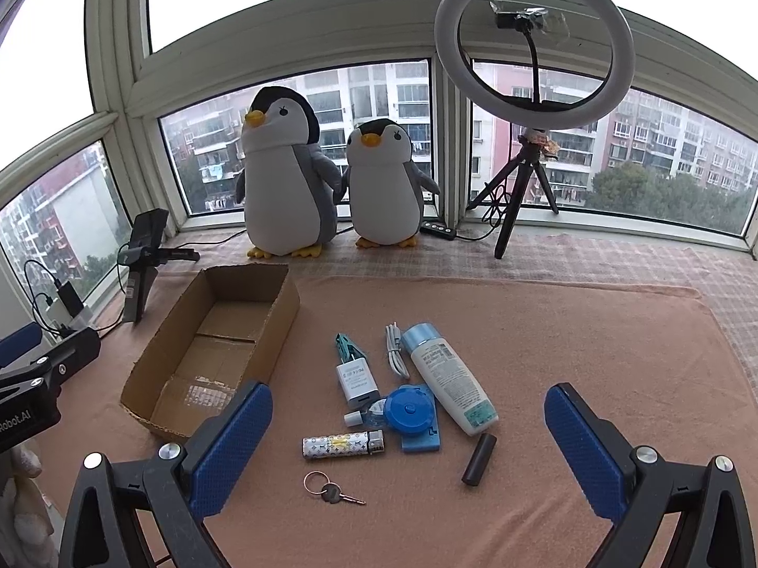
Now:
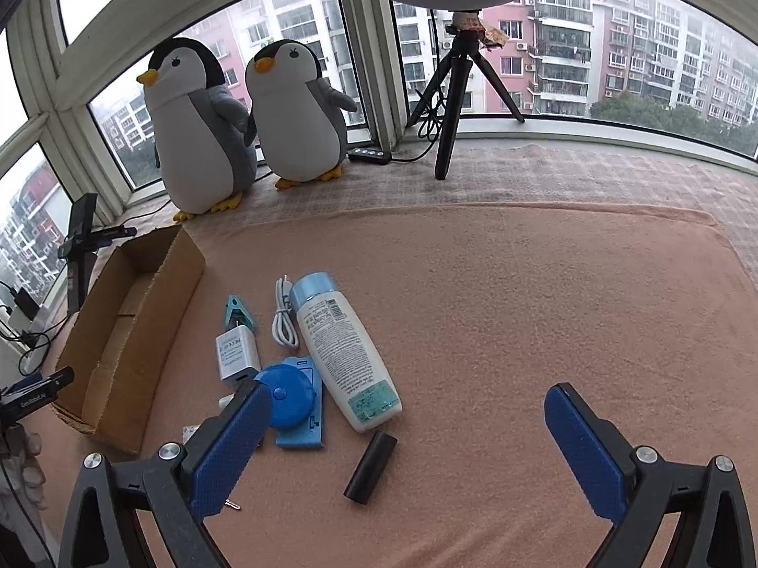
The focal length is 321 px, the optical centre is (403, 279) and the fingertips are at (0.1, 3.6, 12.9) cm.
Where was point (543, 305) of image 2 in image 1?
[579, 356]
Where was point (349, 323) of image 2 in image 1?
[458, 361]
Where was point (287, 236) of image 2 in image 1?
[378, 290]
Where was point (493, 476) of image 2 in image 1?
[557, 462]
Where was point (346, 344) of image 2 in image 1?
[458, 375]
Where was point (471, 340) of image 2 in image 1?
[535, 377]
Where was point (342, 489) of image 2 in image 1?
[458, 478]
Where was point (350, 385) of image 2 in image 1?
[465, 403]
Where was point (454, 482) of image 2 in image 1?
[533, 468]
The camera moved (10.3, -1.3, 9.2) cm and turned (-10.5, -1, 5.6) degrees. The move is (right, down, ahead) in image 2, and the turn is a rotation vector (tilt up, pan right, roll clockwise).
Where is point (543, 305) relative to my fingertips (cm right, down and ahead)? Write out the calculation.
Same point in image 1: (579, 356)
Lens distortion: too large to triangulate
Estimated depth ≈ 23.6 cm
Right of the camera ≈ 11.0 cm
Down from the camera ≈ 2.1 cm
Offset = (right, down, depth) - fingertips = (11.0, 2.1, 23.6) - (0.1, 3.6, 12.9) = (10.9, -1.5, 10.7) cm
Between the fingers? no
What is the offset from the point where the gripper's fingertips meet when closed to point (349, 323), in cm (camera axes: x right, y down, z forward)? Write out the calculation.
Same point in image 1: (458, 361)
Lens distortion: small
With the camera's turn undone = (458, 361) rotated by (10.5, 1, -5.6) degrees = (467, 295)
Shift in x = 467 - 349 = 118 px
Pixels from centre = 467 - 403 = 64 px
Depth = (focal length · move right - pixels from centre · move ahead) / shift = (321 · 10.3 - 64 · 9.2) / 118 = (3306.3 - 588.8) / 118 = 2717.5 / 118 = 23.0 cm
Right of the camera = (x - centre x) · depth / focal length = (349 - 403) · 23.0 / 321 = -3.9 cm
Down from the camera = (y - centre y) · depth / focal length = (323 - 279) · 23.0 / 321 = 3.2 cm
Offset = (right, down, depth) - fingertips = (-3.9, 3.2, 23.0) - (0.1, 3.6, 12.9) = (-4.0, -0.4, 10.1) cm
Between the fingers? no
